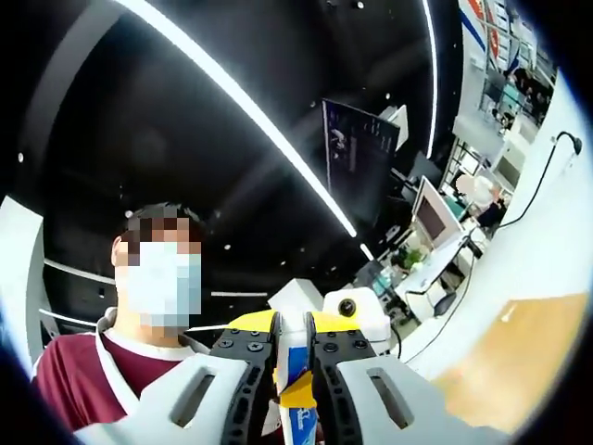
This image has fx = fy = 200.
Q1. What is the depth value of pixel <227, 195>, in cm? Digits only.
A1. 279.1

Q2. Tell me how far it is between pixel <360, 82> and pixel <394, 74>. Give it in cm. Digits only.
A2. 89.0

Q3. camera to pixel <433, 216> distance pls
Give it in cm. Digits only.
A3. 71.7

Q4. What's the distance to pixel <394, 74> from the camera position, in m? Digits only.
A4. 2.450

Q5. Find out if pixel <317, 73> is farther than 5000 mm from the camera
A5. no

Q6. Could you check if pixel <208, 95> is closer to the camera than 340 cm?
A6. yes

